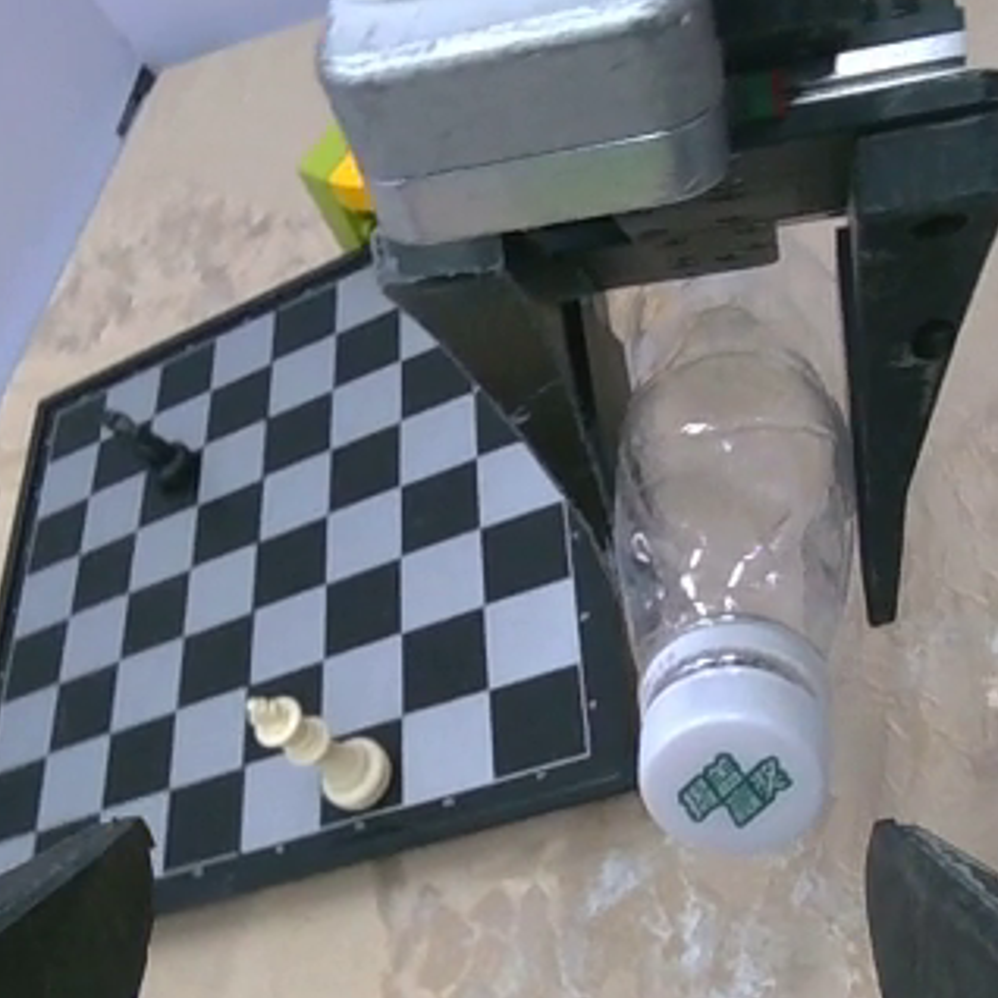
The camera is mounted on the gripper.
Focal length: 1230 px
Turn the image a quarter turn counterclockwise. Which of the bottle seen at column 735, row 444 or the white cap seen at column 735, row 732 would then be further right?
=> The white cap.
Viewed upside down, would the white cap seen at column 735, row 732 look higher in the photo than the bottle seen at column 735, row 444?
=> Yes.
